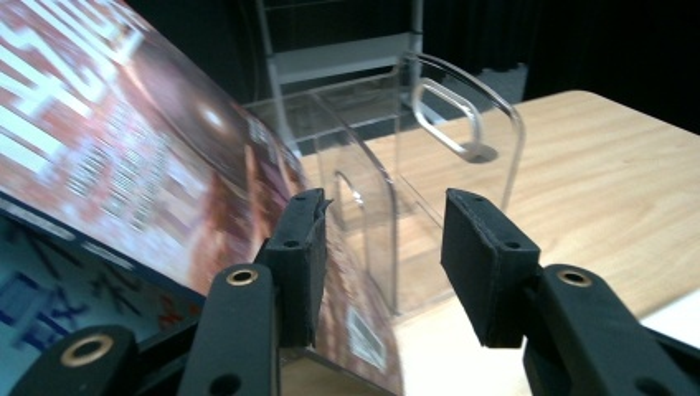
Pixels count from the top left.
0.48 m: is the point at x=372, y=345 farther than that from the camera?
no

0.11 m: is the point at x=380, y=337 farther than that from the camera?
yes

0.1 m: is the point at x=360, y=378 farther than that from the camera?
yes

2.9 m: is the point at x=539, y=83 farther than that from the camera?
no

0.5 m: is the point at x=624, y=91 farther than that from the camera?
yes

4 m: is the point at x=420, y=37 farther than that from the camera?
no

What is the Euclidean distance between the point at x=380, y=337 and the point at x=420, y=37 (m)?
They're about 1.85 m apart.

Does the point at x=279, y=38 lie beyond 0.7 m of the camera?
yes

